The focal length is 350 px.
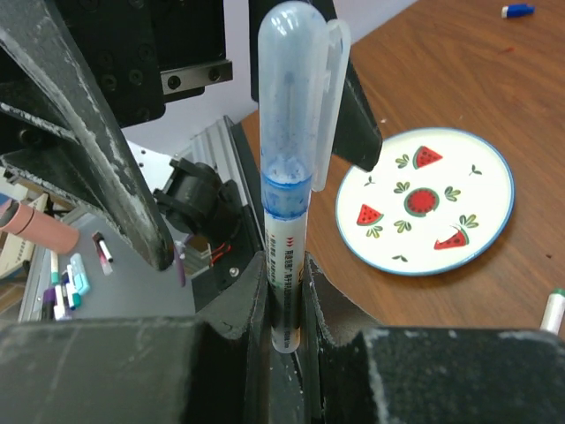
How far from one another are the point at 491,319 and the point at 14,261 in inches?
84.16

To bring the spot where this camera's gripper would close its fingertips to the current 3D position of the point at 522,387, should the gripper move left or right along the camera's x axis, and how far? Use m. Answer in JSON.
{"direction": "right", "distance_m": 0.022}

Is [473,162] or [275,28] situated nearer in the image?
[275,28]

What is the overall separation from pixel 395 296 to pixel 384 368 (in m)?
0.388

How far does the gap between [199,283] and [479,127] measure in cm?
45.6

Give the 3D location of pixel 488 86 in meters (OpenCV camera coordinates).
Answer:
(0.273, -0.180, 0.471)

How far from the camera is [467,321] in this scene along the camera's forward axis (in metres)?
0.348

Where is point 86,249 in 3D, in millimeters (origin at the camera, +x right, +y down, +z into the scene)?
(-440, 69, 745)

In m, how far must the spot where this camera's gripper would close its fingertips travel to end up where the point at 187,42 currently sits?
0.105

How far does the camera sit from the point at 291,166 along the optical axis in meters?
0.071

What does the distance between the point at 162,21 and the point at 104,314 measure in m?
0.603

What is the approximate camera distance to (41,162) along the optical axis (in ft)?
0.363

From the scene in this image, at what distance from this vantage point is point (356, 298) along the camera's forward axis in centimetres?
41.6

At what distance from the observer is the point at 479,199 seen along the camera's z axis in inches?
15.41

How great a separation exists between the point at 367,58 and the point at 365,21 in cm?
9.9

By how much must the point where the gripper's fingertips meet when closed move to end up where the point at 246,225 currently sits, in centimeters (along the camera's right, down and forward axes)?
(-6.6, -0.5, 40.0)

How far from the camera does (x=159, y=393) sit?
0.101 feet

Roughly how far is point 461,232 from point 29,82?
0.394 meters

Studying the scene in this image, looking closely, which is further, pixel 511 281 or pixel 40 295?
pixel 40 295

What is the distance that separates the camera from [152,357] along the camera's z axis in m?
0.032

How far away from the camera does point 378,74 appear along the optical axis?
58.7 cm

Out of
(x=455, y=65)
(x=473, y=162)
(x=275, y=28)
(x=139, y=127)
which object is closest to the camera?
(x=275, y=28)

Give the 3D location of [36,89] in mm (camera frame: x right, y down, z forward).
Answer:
(-71, -36, 96)

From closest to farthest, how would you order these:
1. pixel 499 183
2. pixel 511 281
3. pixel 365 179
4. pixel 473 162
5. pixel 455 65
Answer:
pixel 511 281, pixel 499 183, pixel 473 162, pixel 365 179, pixel 455 65

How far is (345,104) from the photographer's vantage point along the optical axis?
0.120 meters

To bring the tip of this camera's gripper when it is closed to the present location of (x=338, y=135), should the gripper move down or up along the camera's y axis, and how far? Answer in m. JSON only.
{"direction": "up", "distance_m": 0.048}

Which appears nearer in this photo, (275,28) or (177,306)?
(275,28)
